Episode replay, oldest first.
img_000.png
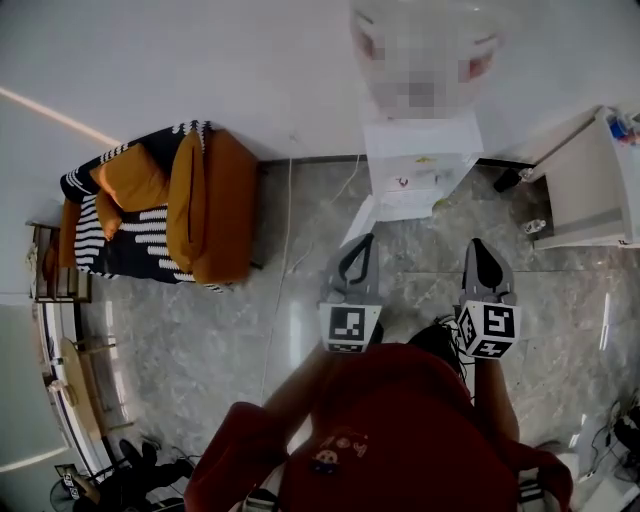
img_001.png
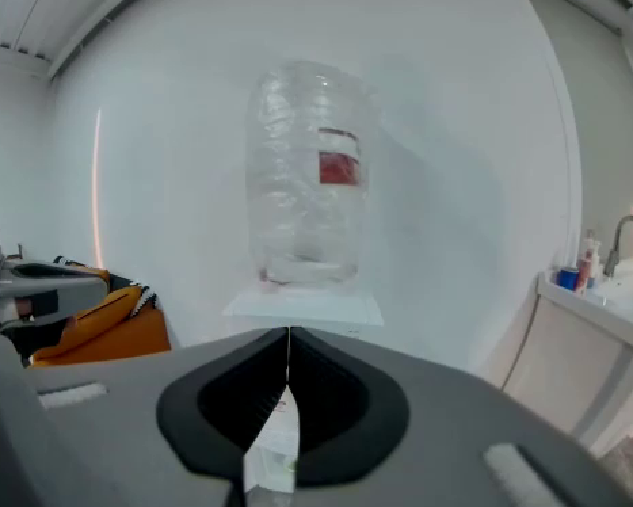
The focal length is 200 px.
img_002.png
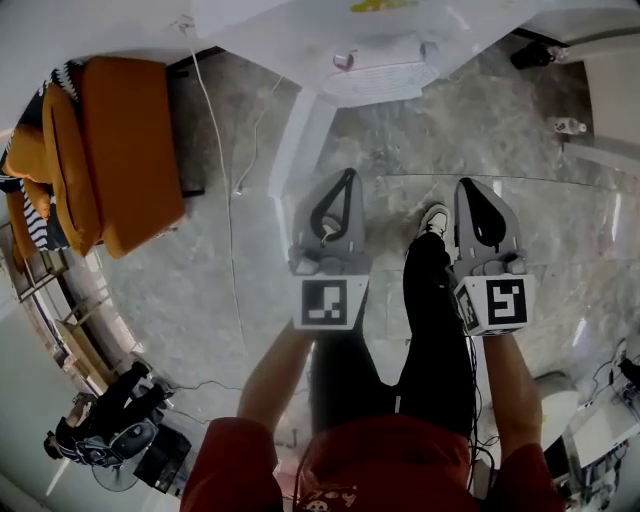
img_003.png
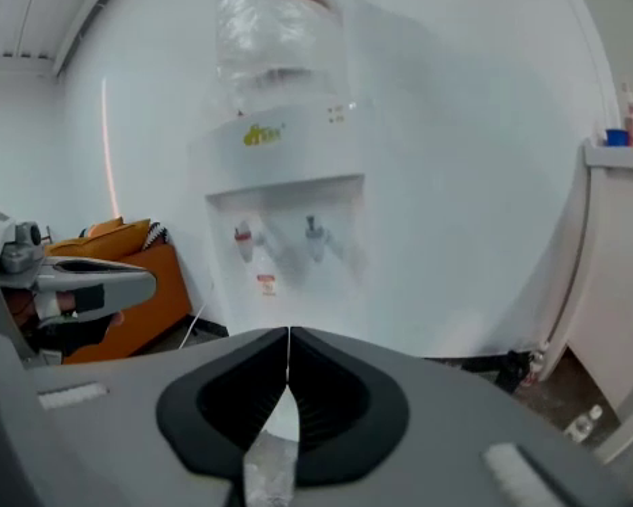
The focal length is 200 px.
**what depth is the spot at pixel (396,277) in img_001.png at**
66.7 cm

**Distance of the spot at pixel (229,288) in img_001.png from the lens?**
76.8 cm

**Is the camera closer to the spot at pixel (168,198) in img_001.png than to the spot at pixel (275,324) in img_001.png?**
no

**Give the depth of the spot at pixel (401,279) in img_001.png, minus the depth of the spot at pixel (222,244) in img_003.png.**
33.0 cm

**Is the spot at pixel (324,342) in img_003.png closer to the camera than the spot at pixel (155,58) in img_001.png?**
yes

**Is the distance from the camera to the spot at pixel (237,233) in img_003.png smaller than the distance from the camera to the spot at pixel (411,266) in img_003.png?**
yes

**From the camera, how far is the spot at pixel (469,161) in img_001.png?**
54.6 cm

